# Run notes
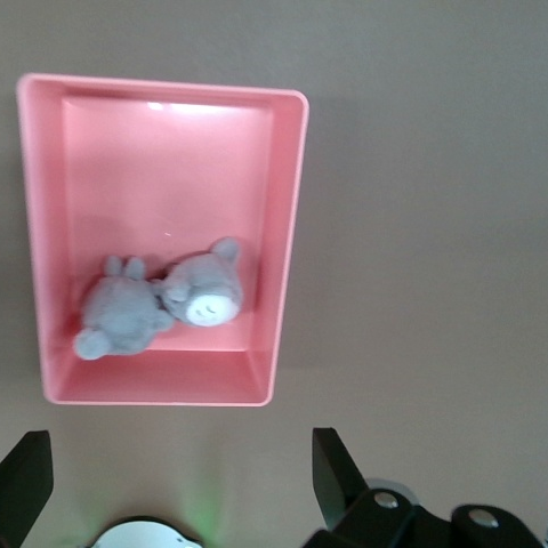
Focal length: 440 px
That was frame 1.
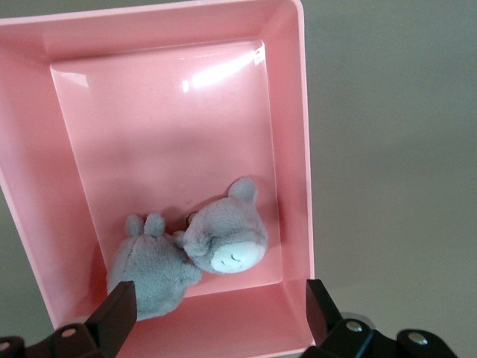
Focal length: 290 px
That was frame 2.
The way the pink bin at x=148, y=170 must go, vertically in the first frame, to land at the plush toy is down.
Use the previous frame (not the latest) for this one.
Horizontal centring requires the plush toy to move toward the right.
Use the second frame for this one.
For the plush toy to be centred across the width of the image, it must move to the right.
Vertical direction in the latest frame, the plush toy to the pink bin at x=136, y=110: up.
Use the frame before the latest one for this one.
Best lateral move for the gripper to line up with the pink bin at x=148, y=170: left.
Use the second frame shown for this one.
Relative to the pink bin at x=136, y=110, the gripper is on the right.
